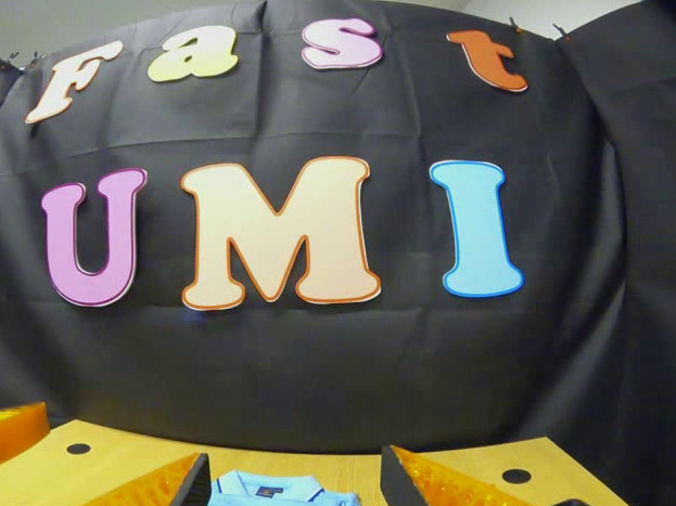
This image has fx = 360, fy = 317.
I'm checking: the spot at x=447, y=308 further than 1000 mm from the camera?
no
How far does the spot at x=511, y=466 lie from the point of view of this shot?
461 mm
Which is closest to the camera between the spot at x=154, y=290 and the spot at x=530, y=98?
the spot at x=154, y=290
I'd like the distance from the camera to the spot at x=289, y=197.
634 mm
Camera distance of the spot at x=177, y=87?
618 mm
how far is it the spot at x=530, y=98 to the spot at x=375, y=108
487 mm
Estimate depth: the spot at x=375, y=108.
712 mm
